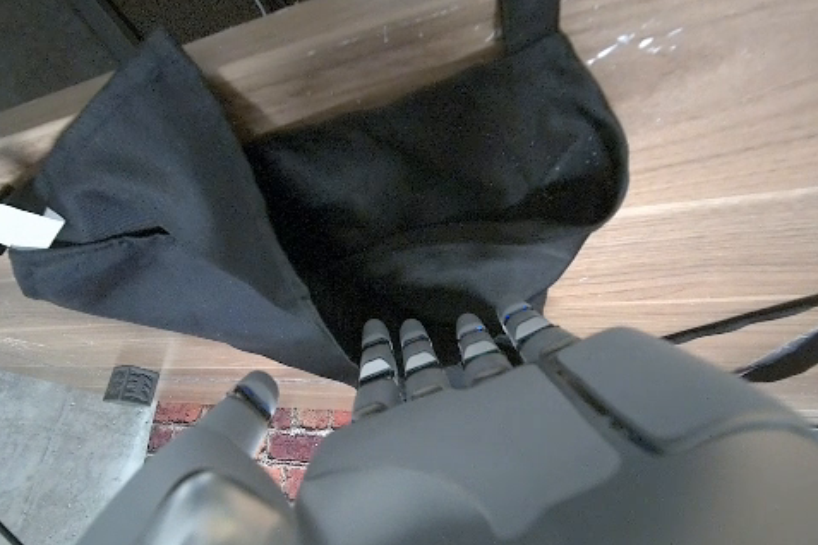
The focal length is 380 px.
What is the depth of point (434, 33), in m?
0.124
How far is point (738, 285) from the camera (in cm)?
23.6
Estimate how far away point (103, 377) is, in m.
0.780
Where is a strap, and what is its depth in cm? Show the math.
Location: (525, 19)
Endpoints: (501, 14), (558, 14)
Span in the image = 558 − 501 = 57 px
True span ≈ 1.7 cm
Depth = focal length × true span ÷ span in the image = 380 × 1.7 ÷ 57 = 11.3 cm
